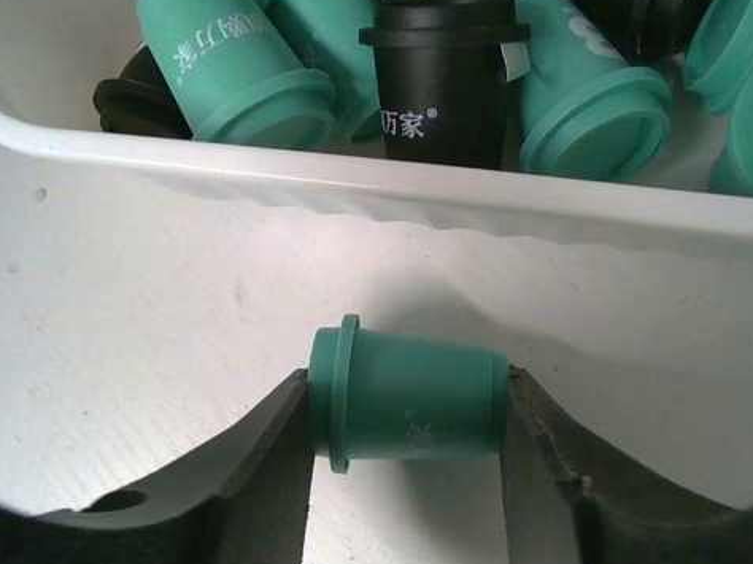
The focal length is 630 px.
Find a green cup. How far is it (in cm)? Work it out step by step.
Location: (240, 86)
Opposite edges: (182, 110), (272, 27)
Span in the image = sqrt((272 - 182)^2 + (110 - 27)^2) = 122 px
Physical span: about 2.7 cm
Distance from the camera = focal length * physical span / span in the image = 630 * 2.7 / 122 = 13.9 cm
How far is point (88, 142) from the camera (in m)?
0.115
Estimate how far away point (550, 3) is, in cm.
14.1
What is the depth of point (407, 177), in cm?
10.2
